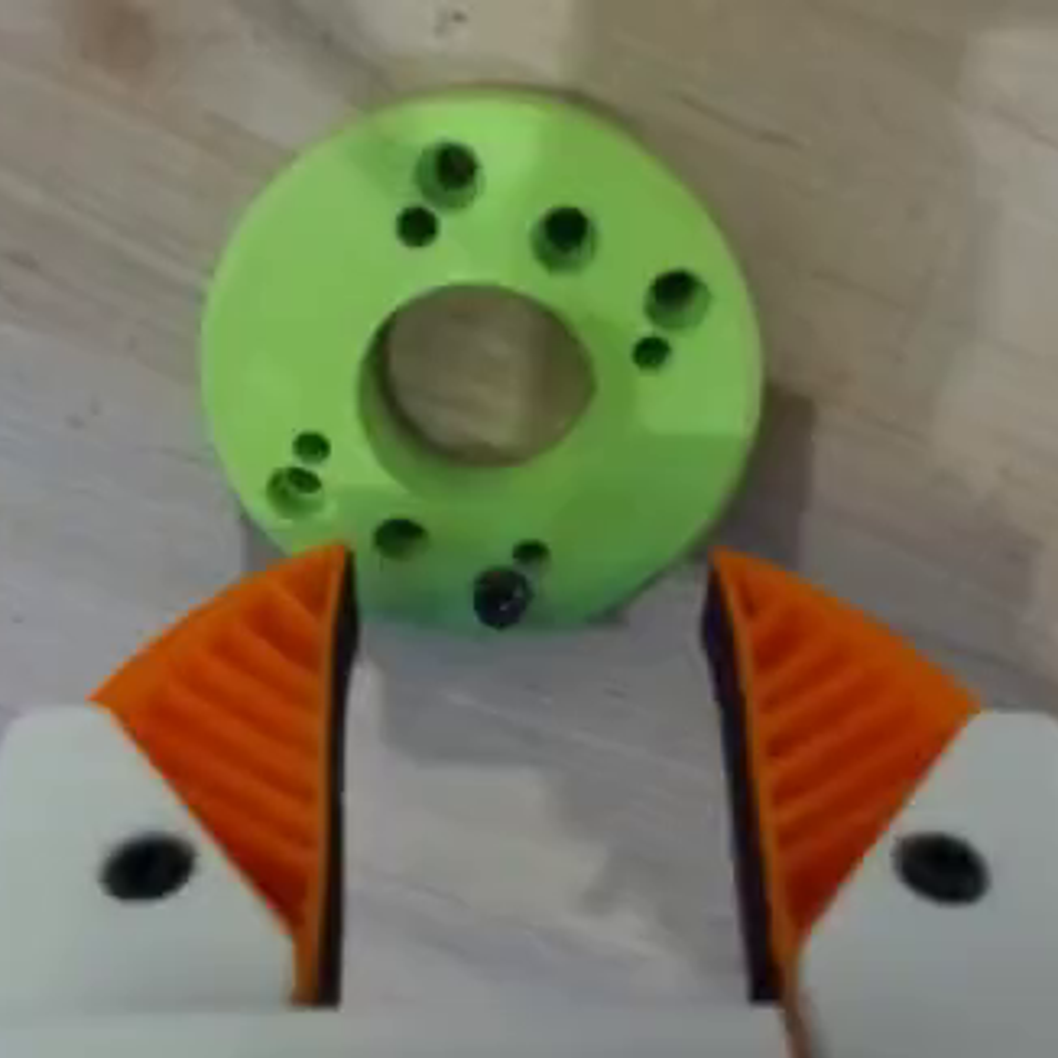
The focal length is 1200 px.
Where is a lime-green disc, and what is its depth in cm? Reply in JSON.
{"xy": [481, 189], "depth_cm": 17.3}
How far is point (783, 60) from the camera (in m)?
0.181
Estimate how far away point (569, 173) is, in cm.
17.2
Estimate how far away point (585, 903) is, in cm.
26.2
